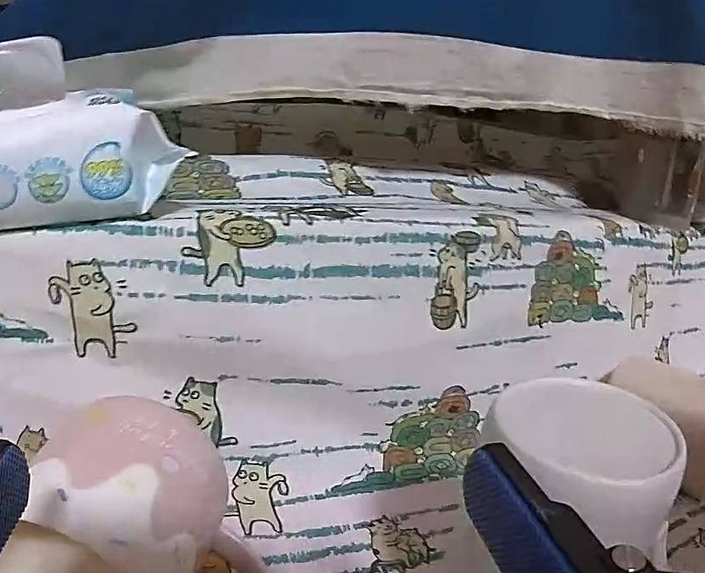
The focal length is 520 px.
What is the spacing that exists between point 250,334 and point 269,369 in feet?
0.08

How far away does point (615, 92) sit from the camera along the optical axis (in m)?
0.36

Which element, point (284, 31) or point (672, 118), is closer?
point (284, 31)

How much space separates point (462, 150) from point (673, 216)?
20.7 cm

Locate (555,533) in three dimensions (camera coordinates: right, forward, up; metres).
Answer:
(0.038, 0.080, -0.042)

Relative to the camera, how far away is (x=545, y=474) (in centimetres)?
13.4

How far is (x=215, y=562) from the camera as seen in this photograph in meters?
0.21

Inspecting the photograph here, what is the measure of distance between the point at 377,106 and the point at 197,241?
0.804ft

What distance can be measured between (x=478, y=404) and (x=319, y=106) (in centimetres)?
25.4

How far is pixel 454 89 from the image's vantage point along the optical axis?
322 mm

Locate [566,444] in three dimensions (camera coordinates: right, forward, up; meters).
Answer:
(0.068, 0.146, -0.047)

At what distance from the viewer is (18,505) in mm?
90

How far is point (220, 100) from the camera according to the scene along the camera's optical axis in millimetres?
309

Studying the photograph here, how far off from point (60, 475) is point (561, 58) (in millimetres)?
406

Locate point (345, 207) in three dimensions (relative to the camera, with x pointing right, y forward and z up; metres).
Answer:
(-0.003, 0.302, 0.046)

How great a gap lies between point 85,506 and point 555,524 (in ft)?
0.43

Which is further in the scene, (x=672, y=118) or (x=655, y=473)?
(x=672, y=118)

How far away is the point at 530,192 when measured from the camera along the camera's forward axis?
0.43 metres

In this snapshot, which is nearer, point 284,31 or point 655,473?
point 655,473

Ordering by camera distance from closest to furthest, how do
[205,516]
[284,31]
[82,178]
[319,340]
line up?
[205,516]
[82,178]
[319,340]
[284,31]

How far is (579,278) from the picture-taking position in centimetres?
34.5

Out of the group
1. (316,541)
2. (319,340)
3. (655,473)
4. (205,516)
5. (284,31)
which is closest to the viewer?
(655,473)

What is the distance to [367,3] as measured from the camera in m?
0.29
